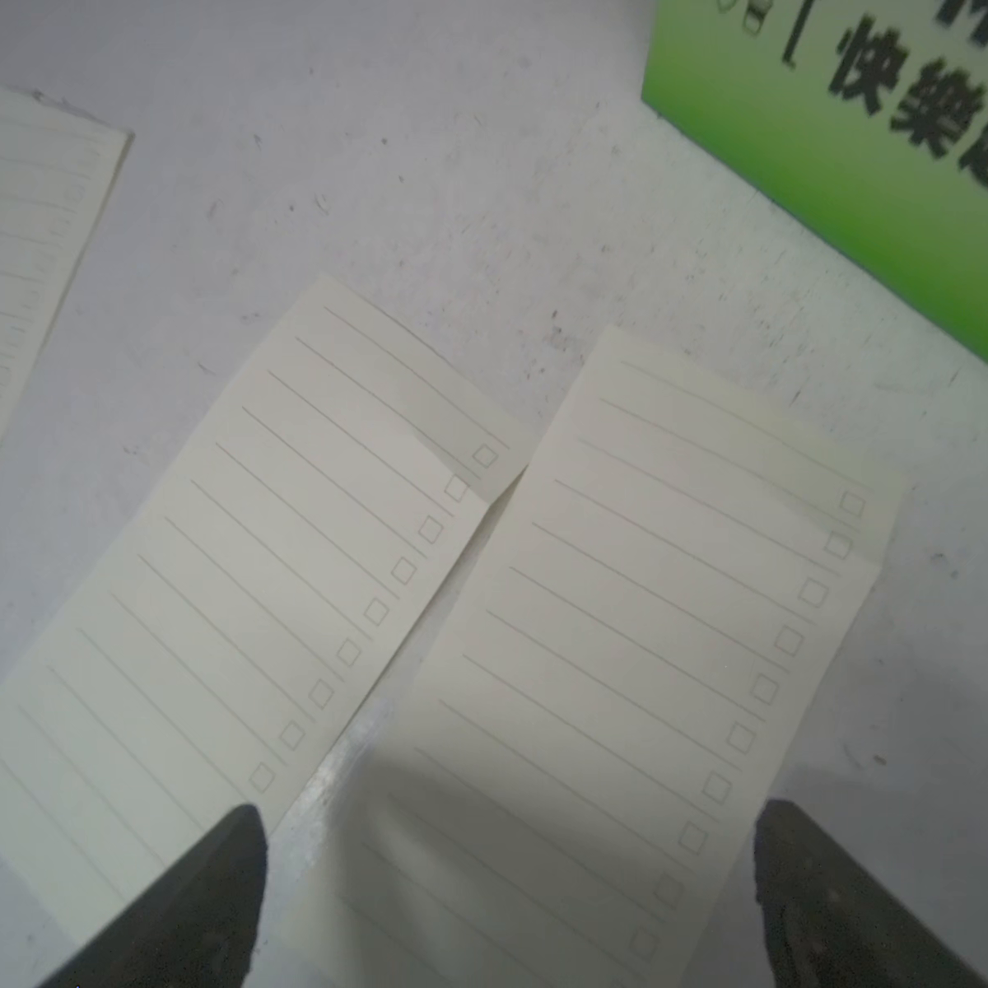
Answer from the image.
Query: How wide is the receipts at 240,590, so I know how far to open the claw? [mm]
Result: 70
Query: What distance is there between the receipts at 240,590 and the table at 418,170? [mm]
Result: 109
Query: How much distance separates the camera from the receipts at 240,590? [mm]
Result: 124
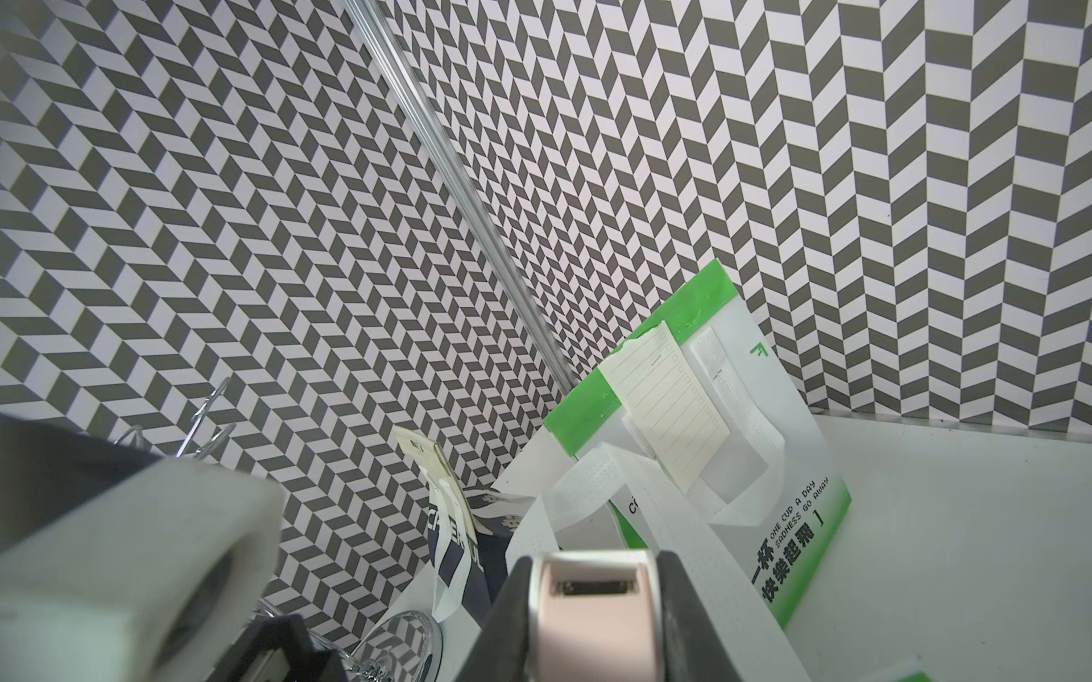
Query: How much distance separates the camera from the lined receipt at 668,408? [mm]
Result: 300
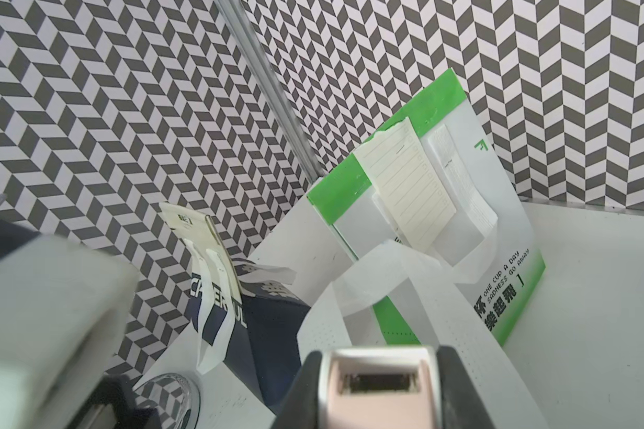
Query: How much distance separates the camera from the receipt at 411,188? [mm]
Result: 340
